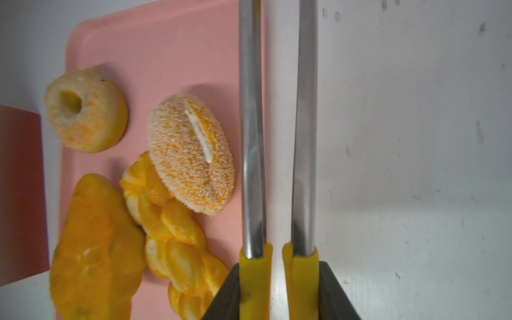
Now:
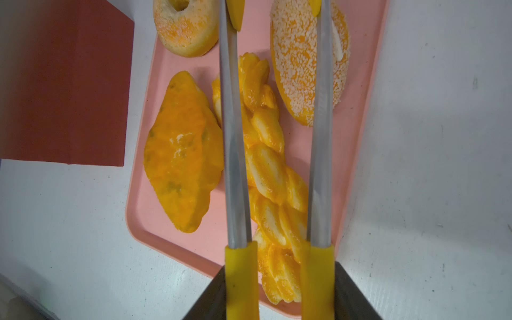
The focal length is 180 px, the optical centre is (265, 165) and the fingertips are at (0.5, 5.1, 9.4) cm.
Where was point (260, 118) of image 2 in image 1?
[166, 218]
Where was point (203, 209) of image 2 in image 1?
out of view
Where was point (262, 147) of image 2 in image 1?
[174, 244]
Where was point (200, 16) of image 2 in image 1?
[95, 119]
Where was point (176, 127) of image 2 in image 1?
[83, 241]
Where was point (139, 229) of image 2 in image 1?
out of view
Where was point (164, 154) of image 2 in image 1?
[71, 274]
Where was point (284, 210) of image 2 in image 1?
[205, 301]
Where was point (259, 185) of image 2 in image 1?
[175, 285]
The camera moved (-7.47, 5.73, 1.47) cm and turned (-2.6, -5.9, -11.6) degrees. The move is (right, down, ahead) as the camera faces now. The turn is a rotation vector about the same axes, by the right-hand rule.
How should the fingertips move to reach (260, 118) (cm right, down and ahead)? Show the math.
In image 1: (166, 218)
Lens distortion: small
Without the rotation = (166, 218) rotated by (2.6, 5.9, 11.6) degrees = (182, 189)
Disparity in x = 182 - 260 = -78 px
Pixels from centre = 182 - 265 = -83 px
Depth = (focal length × move right - pixels from centre × move ahead) / disparity = (180 × (-7.47) - (-83) × 1.47) / (-78) = (-1344.6 - (-122.01)) / (-78) = -1222.59 / (-78) = 15.7 cm
Right of the camera ≈ -0.4 cm
Down from the camera ≈ -3.8 cm
From the fingertips = (right, down, depth) - fingertips = (-0.4, -3.8, 15.7) - (0.5, 5.1, 9.4) = (-0.9, -8.9, 6.3) cm
Between the fingers? no
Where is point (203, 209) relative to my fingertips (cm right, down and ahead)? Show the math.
In image 1: out of view, so can't triangulate
Depth by eye ≈ 15.4 cm
Right of the camera ≈ -5.3 cm
Down from the camera ≈ 3.6 cm
From the fingertips = (right, down, depth) - fingertips = (-5.3, 3.6, 15.4) - (0.5, 5.1, 9.4) = (-5.8, -1.5, 6.0) cm
Between the fingers? no
